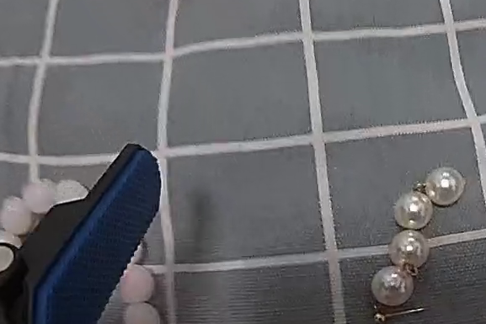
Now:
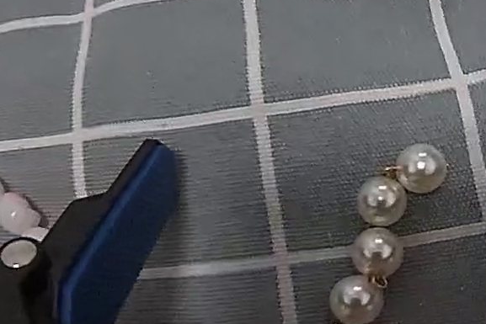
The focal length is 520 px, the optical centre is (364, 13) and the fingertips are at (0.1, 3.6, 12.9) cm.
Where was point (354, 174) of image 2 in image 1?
[392, 189]
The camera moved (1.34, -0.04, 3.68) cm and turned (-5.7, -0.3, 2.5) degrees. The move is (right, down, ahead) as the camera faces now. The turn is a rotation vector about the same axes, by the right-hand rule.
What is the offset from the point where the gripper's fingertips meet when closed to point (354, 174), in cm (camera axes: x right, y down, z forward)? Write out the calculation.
Same point in image 1: (392, 189)
Lens distortion: small
Corrected for the turn = (392, 189) rotated by (5.7, 0.3, -2.5) degrees = (400, 132)
Shift in x = 400 - 354 = 46 px
Pixels from centre = 400 - 364 = 36 px
Depth = (focal length * move right - pixels from centre * move ahead) / shift = (520 * 1.34 - 36 * 3.68) / 46 = (696.8 - 132.48) / 46 = 564.32 / 46 = 12.3 cm
Right of the camera ≈ -0.2 cm
Down from the camera ≈ 4.0 cm
From the fingertips = (right, down, depth) - fingertips = (-0.2, 4.0, 12.3) - (0.1, 3.6, 12.9) = (-0.3, 0.4, -0.6) cm
Would the fingertips close on that exact spot? yes
